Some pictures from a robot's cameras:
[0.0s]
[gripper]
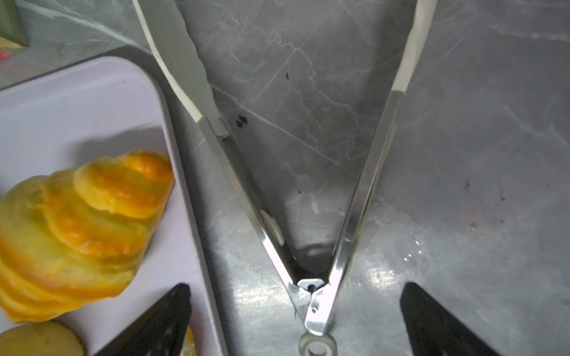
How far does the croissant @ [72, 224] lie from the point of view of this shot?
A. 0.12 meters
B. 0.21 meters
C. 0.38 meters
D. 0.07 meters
A
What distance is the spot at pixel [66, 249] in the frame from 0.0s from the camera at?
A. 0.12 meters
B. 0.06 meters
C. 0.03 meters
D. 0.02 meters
A
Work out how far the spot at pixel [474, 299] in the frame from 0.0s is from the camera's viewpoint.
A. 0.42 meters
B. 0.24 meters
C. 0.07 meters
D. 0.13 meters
D
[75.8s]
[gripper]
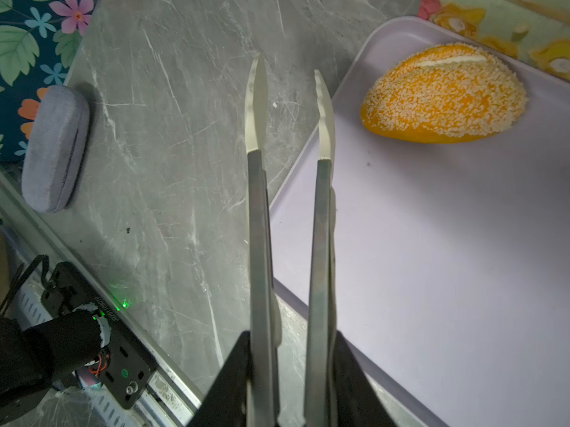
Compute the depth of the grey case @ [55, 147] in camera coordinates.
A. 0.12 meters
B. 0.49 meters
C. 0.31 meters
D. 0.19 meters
C
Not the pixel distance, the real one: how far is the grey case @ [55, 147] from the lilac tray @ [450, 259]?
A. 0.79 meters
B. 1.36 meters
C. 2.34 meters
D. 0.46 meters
D
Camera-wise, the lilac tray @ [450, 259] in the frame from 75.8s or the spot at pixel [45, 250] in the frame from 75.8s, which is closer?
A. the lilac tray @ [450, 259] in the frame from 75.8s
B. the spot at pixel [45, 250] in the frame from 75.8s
A
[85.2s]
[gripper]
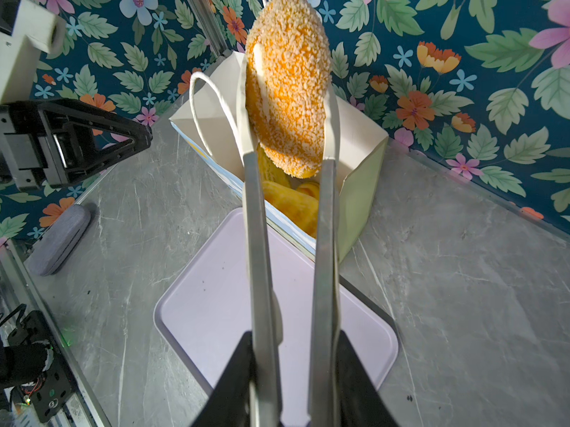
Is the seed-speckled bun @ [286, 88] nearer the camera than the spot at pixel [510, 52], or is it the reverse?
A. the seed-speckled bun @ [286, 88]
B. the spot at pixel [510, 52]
A
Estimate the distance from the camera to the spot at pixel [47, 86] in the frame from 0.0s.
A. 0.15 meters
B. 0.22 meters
A
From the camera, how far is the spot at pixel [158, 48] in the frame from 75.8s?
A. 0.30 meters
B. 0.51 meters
A
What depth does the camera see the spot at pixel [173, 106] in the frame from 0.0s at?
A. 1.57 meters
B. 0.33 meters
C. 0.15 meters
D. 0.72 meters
C
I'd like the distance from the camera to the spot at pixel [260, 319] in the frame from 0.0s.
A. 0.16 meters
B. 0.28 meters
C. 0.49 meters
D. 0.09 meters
A
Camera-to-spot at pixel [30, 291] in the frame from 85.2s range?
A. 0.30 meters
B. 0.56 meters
B
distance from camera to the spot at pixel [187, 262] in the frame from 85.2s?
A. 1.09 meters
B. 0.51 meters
B
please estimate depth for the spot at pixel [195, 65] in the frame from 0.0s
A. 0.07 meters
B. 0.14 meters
B
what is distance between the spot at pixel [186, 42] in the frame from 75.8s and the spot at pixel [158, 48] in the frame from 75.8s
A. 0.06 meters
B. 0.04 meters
B
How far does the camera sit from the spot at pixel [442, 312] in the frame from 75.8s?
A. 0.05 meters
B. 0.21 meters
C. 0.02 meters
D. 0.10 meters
B
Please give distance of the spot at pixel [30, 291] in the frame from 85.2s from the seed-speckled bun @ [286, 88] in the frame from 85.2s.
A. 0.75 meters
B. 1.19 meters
A
